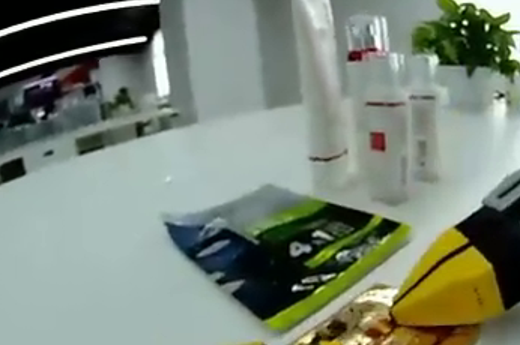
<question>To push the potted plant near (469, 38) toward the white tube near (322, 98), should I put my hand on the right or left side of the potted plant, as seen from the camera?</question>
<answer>Right.</answer>
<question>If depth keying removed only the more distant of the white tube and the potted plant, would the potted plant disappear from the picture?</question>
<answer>Yes.</answer>
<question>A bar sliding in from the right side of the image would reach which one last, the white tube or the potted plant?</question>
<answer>The white tube.</answer>
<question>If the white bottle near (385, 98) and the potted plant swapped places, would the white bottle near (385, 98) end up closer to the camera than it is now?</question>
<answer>No.</answer>
